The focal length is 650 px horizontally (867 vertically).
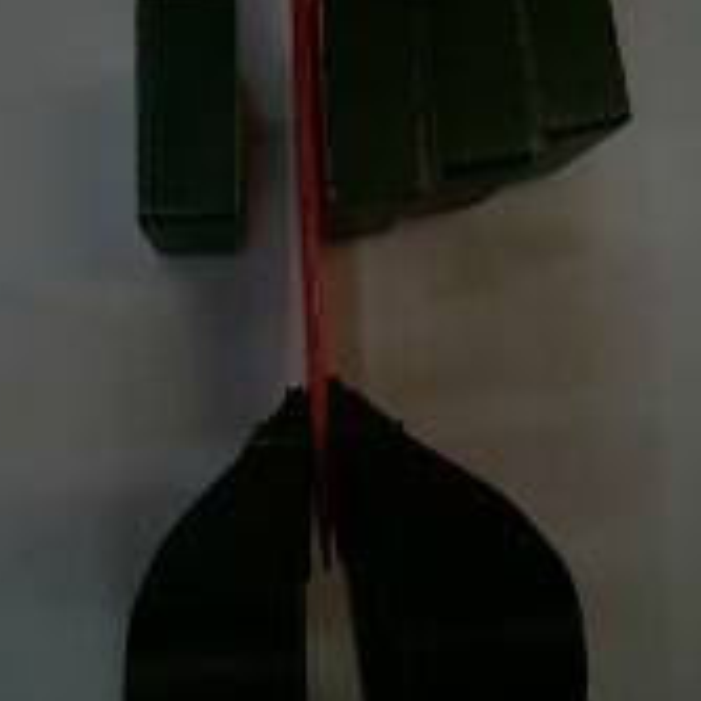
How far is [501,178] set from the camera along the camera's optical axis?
0.133m

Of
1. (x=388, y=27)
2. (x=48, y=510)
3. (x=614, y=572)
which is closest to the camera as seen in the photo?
(x=388, y=27)

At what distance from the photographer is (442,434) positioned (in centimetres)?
15.9

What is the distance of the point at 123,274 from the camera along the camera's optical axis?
0.148 metres

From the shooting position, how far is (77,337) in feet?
0.480

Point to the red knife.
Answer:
[300,115]

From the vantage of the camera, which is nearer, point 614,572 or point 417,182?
point 417,182

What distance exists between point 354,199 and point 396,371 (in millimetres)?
45

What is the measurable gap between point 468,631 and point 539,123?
78 mm

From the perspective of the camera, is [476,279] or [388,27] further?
[476,279]

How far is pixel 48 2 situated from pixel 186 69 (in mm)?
54

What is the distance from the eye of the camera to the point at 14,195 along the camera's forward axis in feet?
0.474

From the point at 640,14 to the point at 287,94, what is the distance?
9.2 cm

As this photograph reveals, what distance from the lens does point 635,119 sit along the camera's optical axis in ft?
0.552

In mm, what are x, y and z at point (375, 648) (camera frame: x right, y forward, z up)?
(4, 111, -38)

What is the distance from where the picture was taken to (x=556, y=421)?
0.164m

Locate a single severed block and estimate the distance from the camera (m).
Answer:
(190, 115), 0.119 m

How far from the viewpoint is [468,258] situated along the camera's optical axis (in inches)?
6.33

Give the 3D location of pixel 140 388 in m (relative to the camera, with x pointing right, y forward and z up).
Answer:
(-0.049, 0.148, -0.007)
